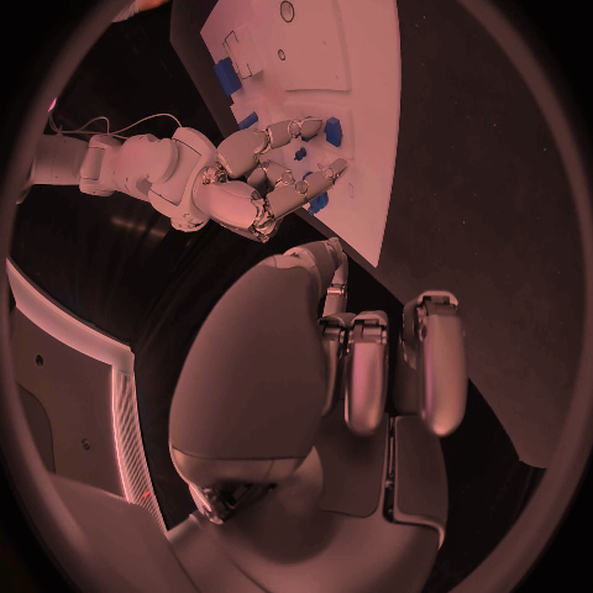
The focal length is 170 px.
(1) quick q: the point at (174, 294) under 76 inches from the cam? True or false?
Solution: true
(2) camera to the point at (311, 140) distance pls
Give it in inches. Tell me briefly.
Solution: Estimated at 7.8 inches.
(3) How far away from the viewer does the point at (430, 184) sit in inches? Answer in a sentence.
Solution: I'd estimate 4.6 inches.
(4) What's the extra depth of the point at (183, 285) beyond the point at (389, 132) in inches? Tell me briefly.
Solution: 36.5 inches more distance.
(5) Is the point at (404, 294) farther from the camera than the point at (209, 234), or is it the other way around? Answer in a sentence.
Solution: The point at (209, 234) lies farther out.
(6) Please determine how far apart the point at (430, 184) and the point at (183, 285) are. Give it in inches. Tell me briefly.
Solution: approx 52.2 inches
